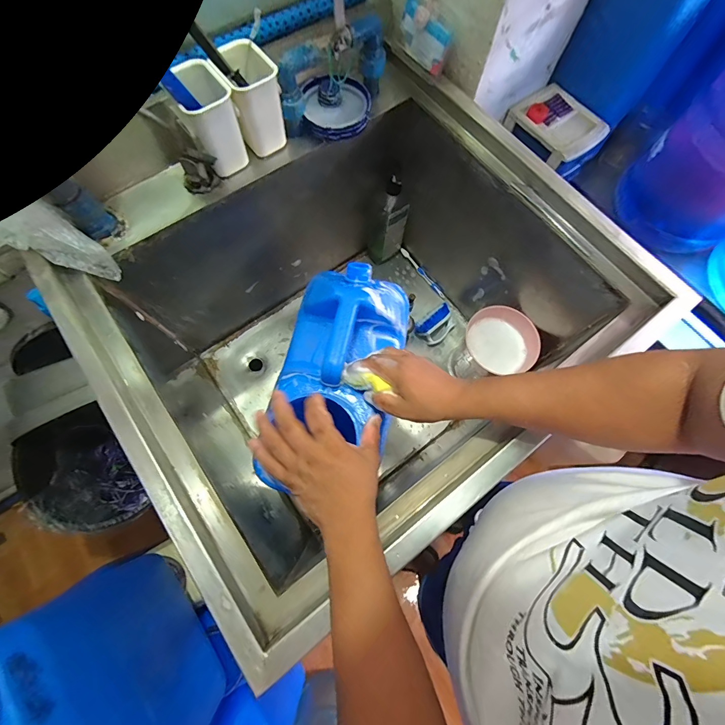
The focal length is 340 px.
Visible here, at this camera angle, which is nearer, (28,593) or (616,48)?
(616,48)

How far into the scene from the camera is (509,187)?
55.7cm

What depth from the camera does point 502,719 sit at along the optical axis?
24.2cm

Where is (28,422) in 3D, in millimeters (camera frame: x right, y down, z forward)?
(-669, 120, 689)

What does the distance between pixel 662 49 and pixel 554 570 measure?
936 millimetres

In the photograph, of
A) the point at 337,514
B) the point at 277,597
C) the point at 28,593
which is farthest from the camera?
the point at 28,593

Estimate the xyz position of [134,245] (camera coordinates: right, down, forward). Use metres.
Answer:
(-0.343, -0.176, 0.517)

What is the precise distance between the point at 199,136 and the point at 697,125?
0.823 m

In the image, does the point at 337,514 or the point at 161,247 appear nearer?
the point at 337,514

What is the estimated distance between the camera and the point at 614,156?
0.800 metres

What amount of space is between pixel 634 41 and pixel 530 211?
43.4 cm

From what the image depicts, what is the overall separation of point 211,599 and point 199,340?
1.958ft

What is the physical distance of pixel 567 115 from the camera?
0.682m

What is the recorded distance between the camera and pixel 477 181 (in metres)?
0.606

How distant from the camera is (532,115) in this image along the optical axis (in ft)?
2.243

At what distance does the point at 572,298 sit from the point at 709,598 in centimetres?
50.3

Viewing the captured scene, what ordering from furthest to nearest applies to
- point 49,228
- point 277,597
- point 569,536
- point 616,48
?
1. point 616,48
2. point 49,228
3. point 277,597
4. point 569,536

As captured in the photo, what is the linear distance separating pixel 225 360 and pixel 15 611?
1.057 meters

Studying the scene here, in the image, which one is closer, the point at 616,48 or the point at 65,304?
the point at 65,304

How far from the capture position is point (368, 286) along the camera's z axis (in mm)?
479

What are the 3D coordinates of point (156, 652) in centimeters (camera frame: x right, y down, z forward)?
(-32.4, 45.5, 54.1)

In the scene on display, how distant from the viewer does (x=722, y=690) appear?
140mm

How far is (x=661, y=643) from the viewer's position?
162 millimetres
